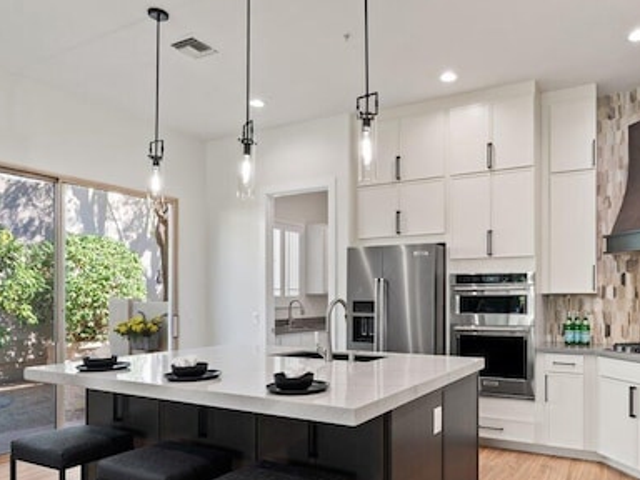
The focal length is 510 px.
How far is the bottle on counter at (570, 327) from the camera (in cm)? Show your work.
Edge pixels: (570, 313), (570, 346)
Physical size ~ 27.1 cm
Apparent size = 346 - 313 = 33 px
Distance from the camera = focal length * physical size / apparent size = 510 * 27.1 / 33 = 418.8 cm
